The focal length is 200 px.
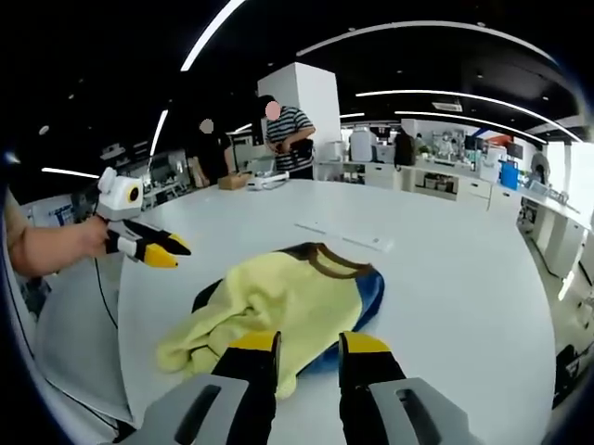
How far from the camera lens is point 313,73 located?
7.753 ft

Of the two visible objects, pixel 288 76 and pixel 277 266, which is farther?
pixel 288 76

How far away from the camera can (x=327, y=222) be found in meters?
0.592

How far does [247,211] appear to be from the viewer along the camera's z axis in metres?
0.787

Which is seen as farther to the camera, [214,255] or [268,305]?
[214,255]

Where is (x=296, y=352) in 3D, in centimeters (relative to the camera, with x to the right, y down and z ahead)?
(-0.8, 11.7, 18.1)

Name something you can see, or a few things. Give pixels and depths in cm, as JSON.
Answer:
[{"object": "strip", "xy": [345, 237], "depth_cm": 49.4}, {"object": "standing person", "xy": [288, 139], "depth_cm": 147.5}, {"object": "garment", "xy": [278, 297], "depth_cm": 31.6}]

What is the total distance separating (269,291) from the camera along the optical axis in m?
0.315

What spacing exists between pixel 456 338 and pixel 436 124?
6349mm

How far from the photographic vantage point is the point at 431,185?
3.796m

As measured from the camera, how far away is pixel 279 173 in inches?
49.53

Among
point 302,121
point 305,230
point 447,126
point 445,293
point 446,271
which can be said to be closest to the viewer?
point 445,293

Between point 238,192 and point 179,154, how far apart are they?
5032mm

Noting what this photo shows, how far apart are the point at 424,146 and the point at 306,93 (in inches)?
142.34

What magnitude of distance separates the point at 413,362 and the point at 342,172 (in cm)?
316.3

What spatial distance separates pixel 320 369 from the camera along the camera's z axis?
193mm

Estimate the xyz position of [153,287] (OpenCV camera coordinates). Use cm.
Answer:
(-36.1, 11.3, 35.9)

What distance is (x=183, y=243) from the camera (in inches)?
10.24
